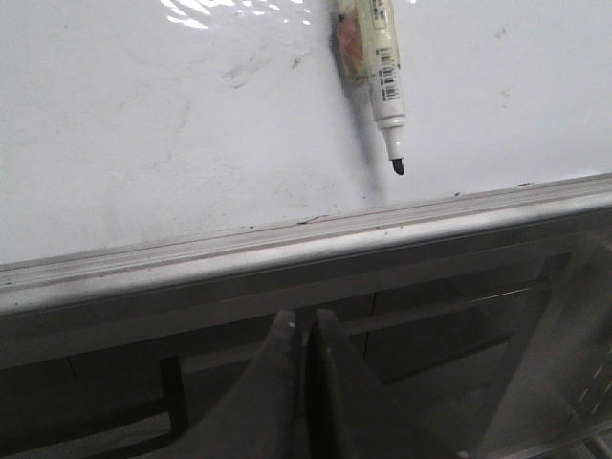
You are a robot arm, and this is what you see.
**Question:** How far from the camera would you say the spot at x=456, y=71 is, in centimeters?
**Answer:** 24cm

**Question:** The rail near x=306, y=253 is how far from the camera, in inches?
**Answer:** 8in

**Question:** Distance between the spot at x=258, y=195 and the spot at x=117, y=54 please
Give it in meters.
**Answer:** 0.08m

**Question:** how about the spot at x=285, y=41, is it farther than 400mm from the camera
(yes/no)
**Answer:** No

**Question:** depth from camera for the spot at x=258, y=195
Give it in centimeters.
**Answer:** 21cm

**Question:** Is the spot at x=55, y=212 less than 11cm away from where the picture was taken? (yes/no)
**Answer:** No

